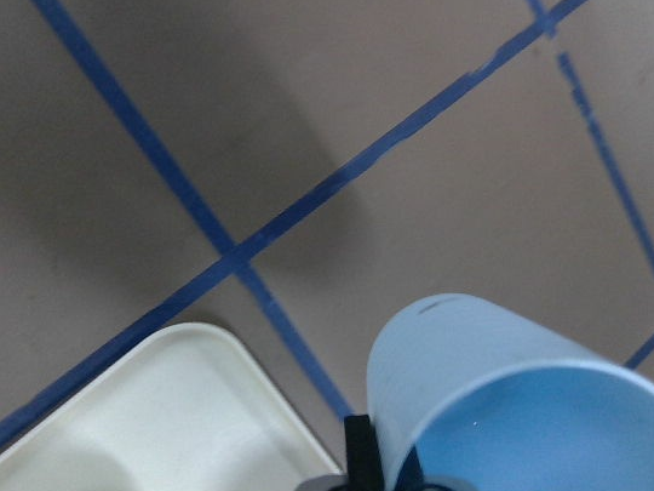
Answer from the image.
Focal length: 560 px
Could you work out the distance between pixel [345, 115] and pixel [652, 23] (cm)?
Around 23.9 cm, point to point.
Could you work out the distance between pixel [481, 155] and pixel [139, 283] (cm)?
Around 21.5 cm, point to point.
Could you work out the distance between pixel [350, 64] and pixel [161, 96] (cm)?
Around 10.5 cm, point to point.
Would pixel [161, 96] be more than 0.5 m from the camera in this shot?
no
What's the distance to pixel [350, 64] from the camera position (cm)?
Roughly 31.7 cm.
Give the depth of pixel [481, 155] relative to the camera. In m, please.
0.350 m or so.
